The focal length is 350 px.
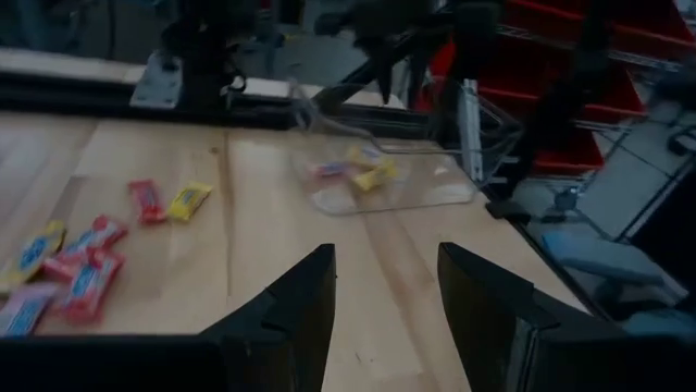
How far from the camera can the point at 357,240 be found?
13.78 inches

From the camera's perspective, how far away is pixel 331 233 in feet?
1.143

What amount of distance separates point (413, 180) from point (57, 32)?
2.909 metres

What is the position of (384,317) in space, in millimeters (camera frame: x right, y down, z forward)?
(28, 96, 284)

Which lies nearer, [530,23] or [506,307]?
[506,307]

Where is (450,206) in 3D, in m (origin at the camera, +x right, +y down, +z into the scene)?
(0.125, 0.009, 0.439)

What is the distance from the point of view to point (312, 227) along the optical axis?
0.350 metres

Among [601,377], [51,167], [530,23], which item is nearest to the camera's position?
[601,377]

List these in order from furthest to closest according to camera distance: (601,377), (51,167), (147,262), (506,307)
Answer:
1. (51,167)
2. (147,262)
3. (506,307)
4. (601,377)

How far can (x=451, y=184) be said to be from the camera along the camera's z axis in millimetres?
481

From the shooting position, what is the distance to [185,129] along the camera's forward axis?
441 mm

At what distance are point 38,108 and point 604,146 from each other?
2.532m

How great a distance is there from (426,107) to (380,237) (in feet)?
0.965

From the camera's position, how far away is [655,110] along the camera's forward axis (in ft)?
13.462

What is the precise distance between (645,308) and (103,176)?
1.019m

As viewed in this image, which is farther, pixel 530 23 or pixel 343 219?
pixel 530 23

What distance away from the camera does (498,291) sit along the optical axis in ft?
0.237

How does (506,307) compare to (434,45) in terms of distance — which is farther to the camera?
(434,45)

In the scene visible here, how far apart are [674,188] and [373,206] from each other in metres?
2.208

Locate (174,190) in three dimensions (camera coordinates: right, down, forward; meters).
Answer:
(-0.174, -0.009, 0.348)

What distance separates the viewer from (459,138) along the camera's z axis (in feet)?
1.741

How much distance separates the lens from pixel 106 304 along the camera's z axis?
0.239 meters

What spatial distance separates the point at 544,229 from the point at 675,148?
2808 mm
